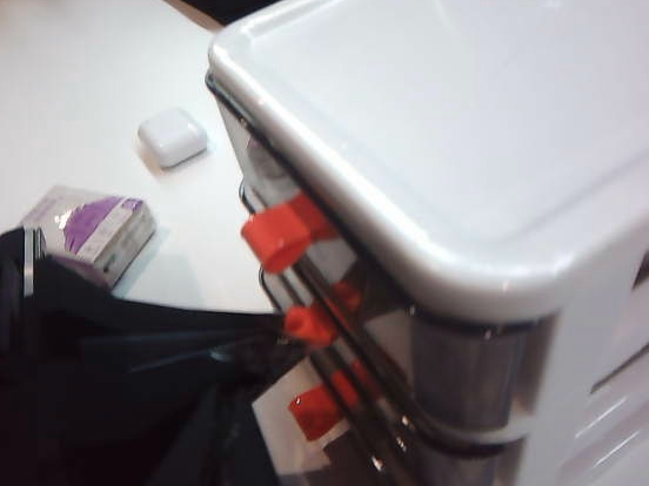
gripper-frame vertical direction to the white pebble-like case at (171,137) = down
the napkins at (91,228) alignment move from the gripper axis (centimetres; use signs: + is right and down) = [-10.7, 9.8]
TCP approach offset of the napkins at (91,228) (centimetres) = 19.9
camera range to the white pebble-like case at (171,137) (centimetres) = 38.9
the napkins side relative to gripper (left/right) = left
